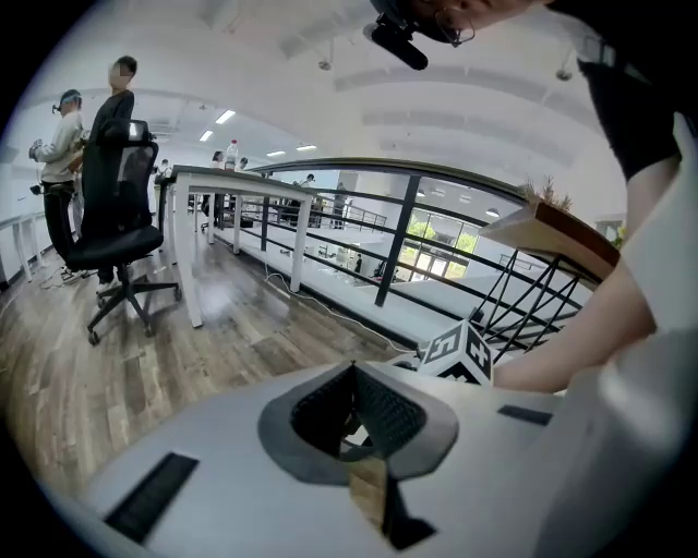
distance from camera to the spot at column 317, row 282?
The camera is 1.299 meters from the spot at column 317, row 282.
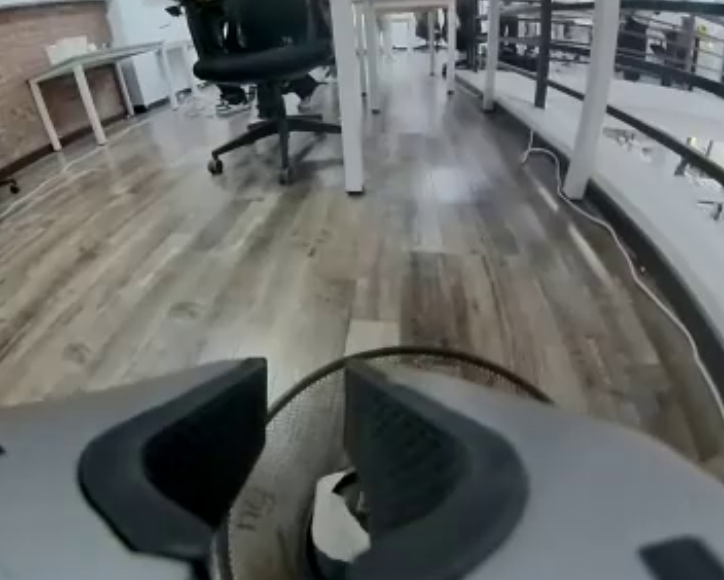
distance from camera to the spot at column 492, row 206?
The camera is 0.899 meters from the spot at column 492, row 206.
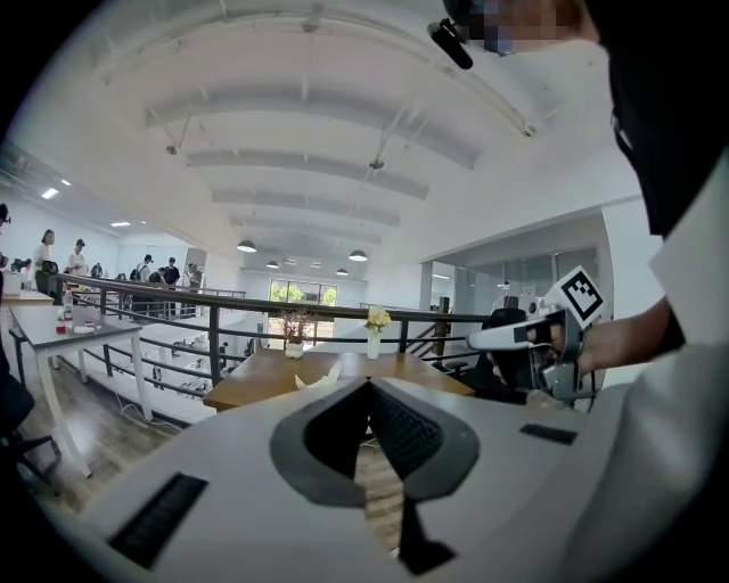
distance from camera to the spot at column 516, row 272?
The camera is 3.410 meters from the spot at column 516, row 272.
